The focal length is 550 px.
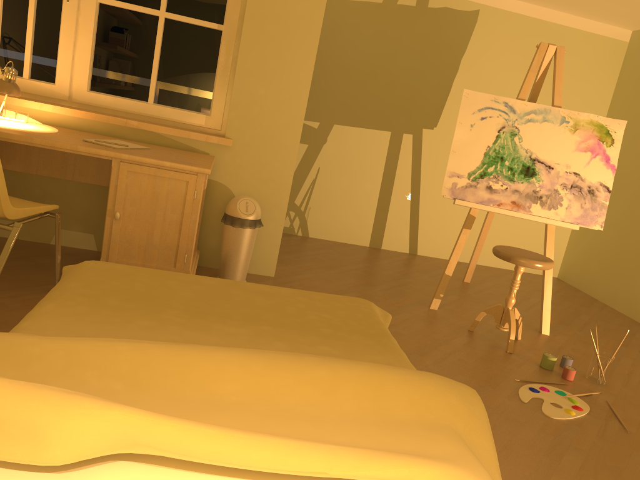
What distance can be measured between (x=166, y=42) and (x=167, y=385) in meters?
2.70

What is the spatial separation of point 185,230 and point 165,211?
140 mm

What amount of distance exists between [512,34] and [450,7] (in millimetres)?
629

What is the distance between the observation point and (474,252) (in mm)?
4470

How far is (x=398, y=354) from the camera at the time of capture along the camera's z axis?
1.69 metres

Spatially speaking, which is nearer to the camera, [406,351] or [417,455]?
[417,455]

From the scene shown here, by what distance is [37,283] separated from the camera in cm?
277

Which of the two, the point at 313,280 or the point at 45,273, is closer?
the point at 45,273

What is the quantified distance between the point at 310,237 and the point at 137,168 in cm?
254

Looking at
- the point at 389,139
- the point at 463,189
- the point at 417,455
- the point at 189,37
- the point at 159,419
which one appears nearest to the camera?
the point at 159,419

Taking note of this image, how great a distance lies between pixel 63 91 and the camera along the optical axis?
3332 millimetres

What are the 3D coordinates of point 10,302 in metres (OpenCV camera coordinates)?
(-1.40, 0.28, 2.50)

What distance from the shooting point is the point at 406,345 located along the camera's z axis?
9.69 ft

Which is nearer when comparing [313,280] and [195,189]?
[195,189]

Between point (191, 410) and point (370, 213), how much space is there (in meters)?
4.07

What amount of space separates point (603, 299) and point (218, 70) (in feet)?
12.5

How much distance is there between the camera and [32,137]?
2603 mm

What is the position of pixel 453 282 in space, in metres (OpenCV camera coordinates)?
(1.09, 0.35, 4.51)

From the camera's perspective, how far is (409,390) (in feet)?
4.53

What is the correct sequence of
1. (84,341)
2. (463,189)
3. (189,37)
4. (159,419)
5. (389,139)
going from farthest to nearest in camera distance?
(389,139) → (463,189) → (189,37) → (84,341) → (159,419)

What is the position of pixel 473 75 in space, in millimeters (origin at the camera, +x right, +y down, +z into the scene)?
(1375, -1475, 4965)

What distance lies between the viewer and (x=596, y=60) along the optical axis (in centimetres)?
510

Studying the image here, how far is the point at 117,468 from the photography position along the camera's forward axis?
1015 mm
